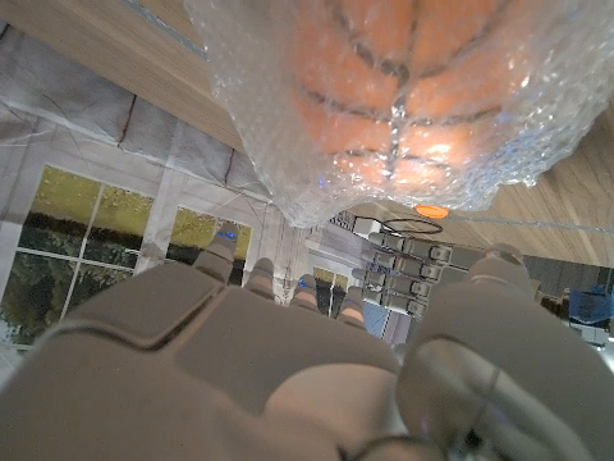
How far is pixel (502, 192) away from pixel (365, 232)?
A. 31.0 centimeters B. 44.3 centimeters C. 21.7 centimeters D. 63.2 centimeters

B. 44.3 centimeters

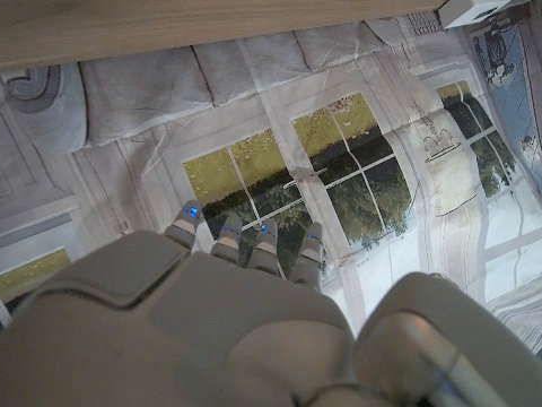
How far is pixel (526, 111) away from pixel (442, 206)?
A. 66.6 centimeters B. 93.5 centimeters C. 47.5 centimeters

C. 47.5 centimeters

